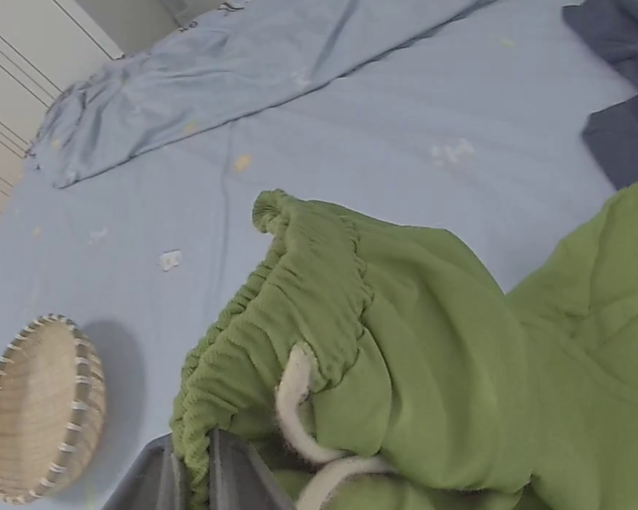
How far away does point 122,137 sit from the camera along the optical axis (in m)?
0.723

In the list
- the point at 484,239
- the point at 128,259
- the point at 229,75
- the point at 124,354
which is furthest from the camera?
the point at 229,75

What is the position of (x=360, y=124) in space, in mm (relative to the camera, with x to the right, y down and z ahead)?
(66, -184, 541)

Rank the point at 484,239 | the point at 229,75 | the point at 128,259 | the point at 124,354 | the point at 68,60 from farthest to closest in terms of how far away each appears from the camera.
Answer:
1. the point at 68,60
2. the point at 229,75
3. the point at 128,259
4. the point at 124,354
5. the point at 484,239

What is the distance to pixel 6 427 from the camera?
1.395 ft

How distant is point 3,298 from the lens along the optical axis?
635 millimetres

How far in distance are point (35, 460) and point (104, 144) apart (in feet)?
2.221

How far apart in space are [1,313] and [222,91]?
67.1 centimetres

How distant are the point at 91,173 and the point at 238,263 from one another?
529 mm

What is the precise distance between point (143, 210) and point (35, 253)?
13.17 inches

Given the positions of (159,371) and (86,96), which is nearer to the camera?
(159,371)

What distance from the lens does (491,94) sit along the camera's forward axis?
493 millimetres

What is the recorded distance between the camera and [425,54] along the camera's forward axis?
0.570 meters

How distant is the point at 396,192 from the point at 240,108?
1.131ft

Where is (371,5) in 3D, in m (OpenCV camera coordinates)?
(0.114, -0.414, 0.588)

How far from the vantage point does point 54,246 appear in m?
0.664

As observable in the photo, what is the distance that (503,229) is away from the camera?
0.402 metres

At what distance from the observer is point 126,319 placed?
0.498 m

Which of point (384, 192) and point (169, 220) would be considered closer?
point (384, 192)

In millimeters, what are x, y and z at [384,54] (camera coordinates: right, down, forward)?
(121, -319, 591)

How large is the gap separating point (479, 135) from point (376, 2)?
12.21 inches

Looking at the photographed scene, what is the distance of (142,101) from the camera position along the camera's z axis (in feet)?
2.409
